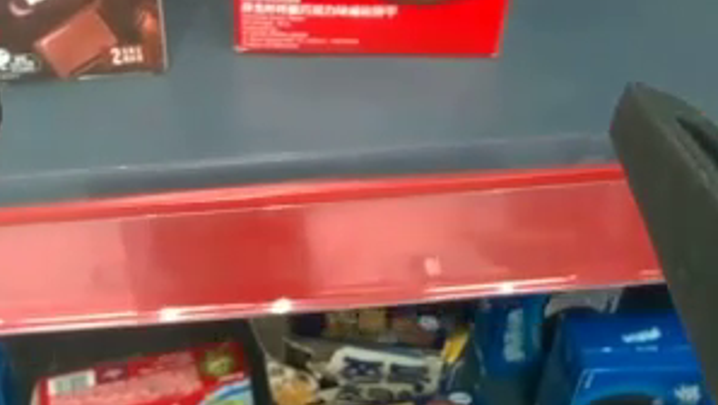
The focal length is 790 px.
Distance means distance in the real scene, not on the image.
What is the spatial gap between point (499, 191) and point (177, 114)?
0.108 metres

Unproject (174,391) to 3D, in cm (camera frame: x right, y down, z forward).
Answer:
(-13.5, 13.7, 57.4)

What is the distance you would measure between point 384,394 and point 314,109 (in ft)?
1.088

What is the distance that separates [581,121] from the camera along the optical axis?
27.2cm

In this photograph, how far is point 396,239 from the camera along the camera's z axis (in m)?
0.252

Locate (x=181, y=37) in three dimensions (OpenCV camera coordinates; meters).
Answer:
(-0.068, -0.064, 0.296)

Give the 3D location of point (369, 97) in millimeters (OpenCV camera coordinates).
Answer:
(3, -37, 276)

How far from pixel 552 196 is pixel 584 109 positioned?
0.039 meters

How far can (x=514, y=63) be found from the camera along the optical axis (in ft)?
0.976

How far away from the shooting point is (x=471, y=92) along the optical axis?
0.282 meters

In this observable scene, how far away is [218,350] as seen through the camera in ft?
1.954

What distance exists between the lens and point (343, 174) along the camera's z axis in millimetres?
254

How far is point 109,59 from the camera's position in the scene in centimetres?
26.9

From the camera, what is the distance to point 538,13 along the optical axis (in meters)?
0.326

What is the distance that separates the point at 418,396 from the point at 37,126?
319 millimetres

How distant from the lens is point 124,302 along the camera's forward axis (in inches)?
9.49

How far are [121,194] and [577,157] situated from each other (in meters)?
0.145

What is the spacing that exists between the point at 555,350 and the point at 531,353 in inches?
2.85
